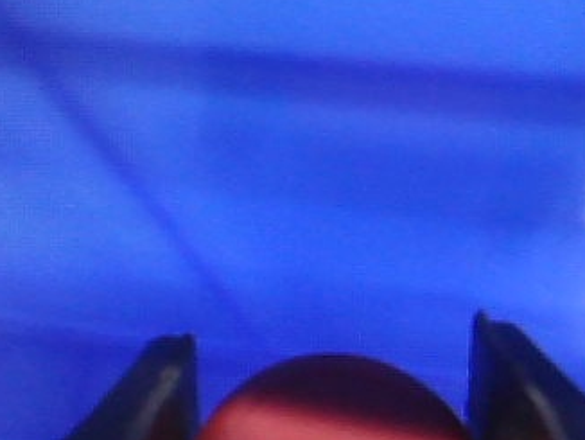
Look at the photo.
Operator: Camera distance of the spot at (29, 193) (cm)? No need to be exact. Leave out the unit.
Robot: 13
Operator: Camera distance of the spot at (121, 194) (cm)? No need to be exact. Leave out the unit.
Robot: 12
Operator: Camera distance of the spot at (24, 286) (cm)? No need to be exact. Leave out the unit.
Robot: 18
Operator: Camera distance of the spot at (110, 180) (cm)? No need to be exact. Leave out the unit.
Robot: 12
